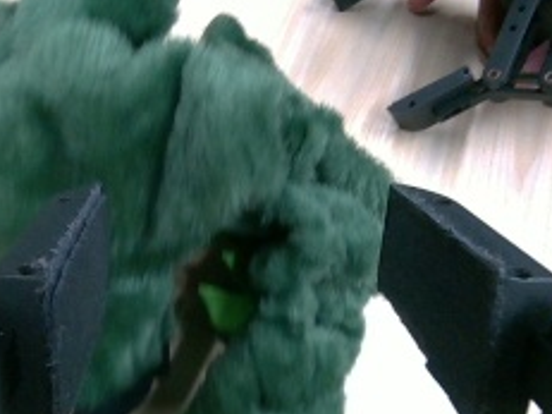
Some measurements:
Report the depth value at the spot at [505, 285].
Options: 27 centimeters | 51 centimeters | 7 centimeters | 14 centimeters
7 centimeters
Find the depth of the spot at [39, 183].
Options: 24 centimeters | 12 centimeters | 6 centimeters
12 centimeters
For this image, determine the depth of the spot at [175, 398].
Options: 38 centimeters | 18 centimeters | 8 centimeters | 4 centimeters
18 centimeters
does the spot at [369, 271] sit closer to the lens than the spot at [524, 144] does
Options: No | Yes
Yes
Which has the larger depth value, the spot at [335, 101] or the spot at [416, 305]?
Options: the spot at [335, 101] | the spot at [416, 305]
the spot at [335, 101]
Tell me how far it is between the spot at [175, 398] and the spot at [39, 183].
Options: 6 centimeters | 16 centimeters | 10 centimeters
10 centimeters
